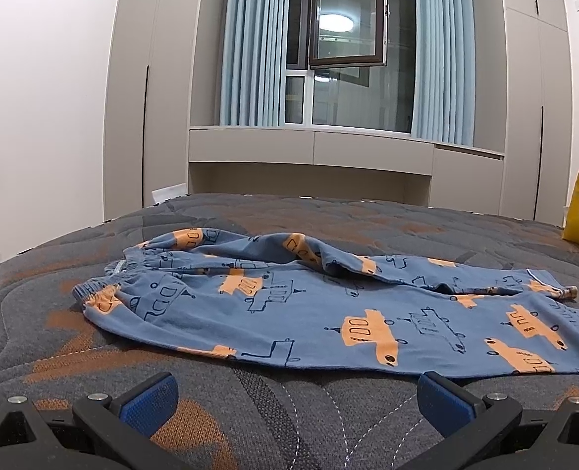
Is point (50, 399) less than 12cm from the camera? no
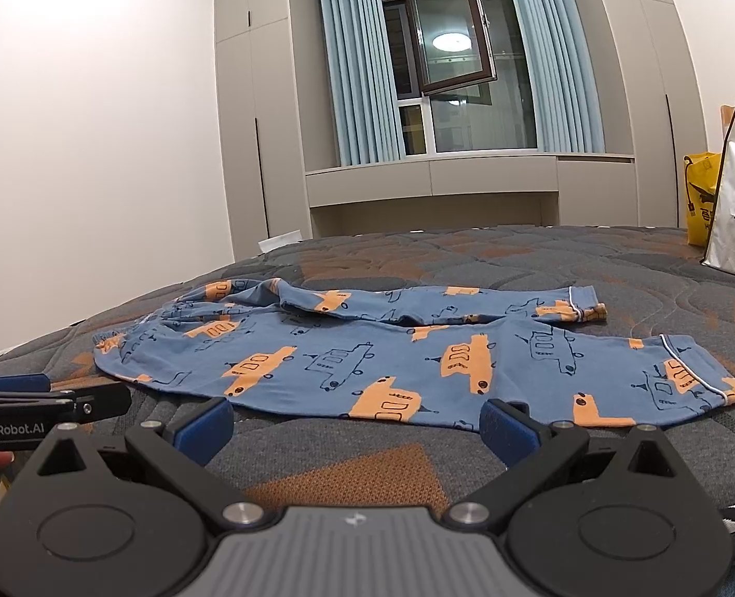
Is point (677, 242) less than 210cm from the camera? yes
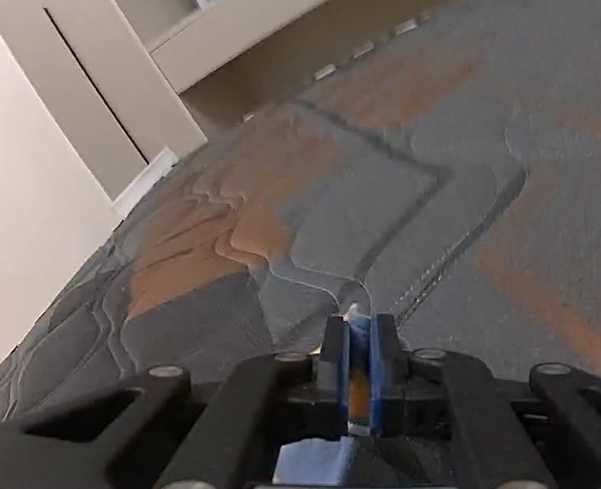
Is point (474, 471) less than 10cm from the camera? yes
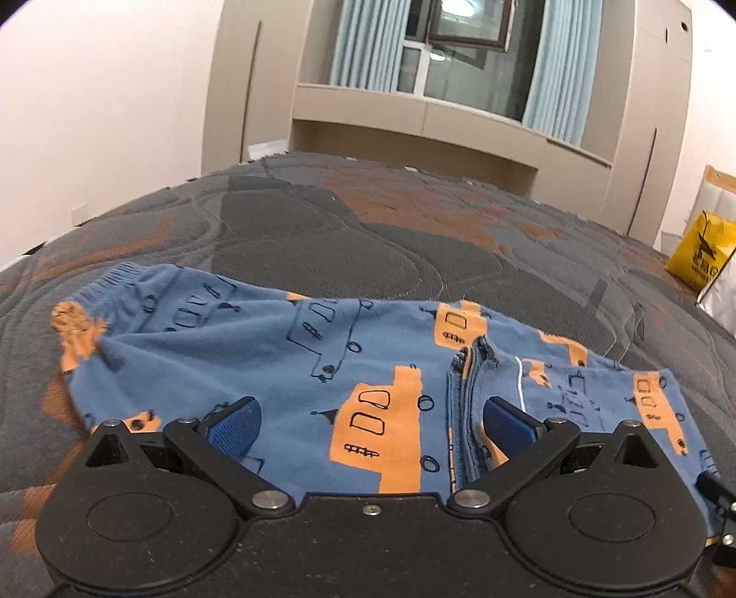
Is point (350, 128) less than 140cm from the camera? no
